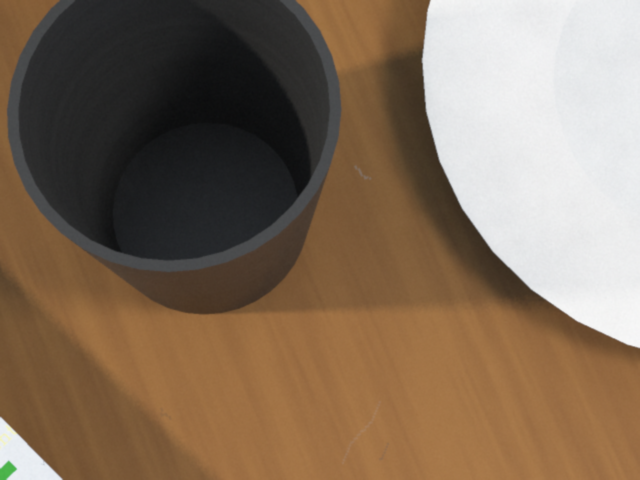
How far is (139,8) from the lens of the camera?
686 millimetres

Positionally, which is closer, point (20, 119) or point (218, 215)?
point (20, 119)

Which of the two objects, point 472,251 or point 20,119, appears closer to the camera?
point 20,119

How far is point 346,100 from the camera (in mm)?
759

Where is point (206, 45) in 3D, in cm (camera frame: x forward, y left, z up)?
(70.9, 3.2, 5.5)

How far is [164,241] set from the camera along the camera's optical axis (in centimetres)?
74.6

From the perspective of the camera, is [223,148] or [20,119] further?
[223,148]

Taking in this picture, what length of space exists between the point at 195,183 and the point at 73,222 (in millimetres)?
80

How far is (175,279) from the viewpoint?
660 millimetres

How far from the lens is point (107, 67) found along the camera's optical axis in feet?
2.307

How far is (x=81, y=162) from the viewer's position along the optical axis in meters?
0.715

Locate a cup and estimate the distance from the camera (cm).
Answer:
[178, 140], 75.4 cm

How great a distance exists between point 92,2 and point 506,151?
5.52 inches

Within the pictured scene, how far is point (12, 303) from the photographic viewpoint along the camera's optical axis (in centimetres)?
74.7

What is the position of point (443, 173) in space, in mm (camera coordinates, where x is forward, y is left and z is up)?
(752, -37, 20)

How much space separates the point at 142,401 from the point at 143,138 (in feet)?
0.260

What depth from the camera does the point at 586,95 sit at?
752 millimetres

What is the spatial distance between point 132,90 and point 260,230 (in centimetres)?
5.9
